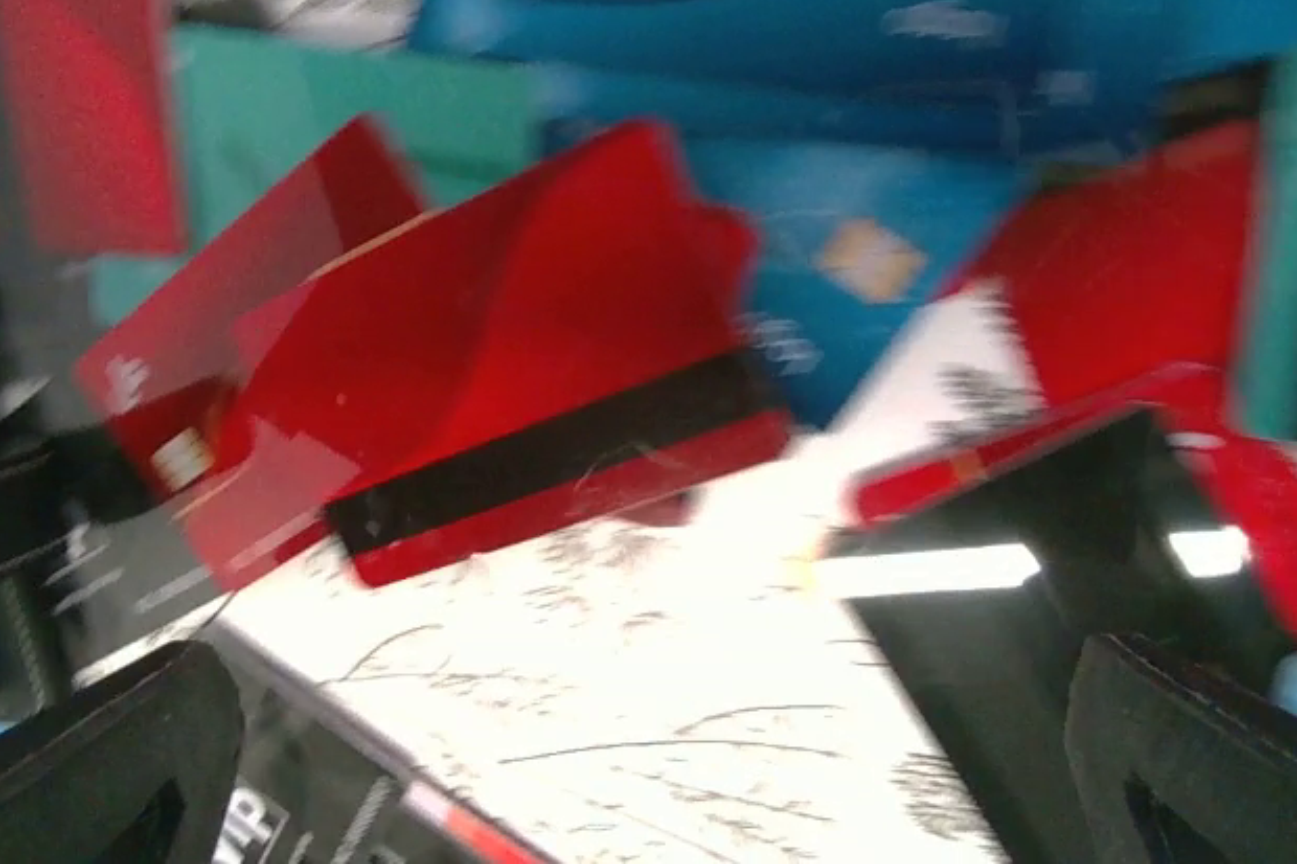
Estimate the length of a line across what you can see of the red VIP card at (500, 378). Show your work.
Actual size ≈ 5.3 cm
Edge pixels: (443, 215), (554, 528)
Size in the image = sqrt((554 - 443)^2 + (528 - 215)^2) = 332 px
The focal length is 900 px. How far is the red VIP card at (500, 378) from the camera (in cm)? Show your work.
Depth = focal length * actual size / size in the image = 900 * 5.3 / 332 = 14.4 cm
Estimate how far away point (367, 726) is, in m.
0.177
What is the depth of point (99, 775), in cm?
7.5
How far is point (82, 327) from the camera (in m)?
0.170
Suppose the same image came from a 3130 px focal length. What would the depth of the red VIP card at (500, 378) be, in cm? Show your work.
Depth = focal length * actual size / size in the image = 3130 * 5.3 / 332 = 50.0 cm
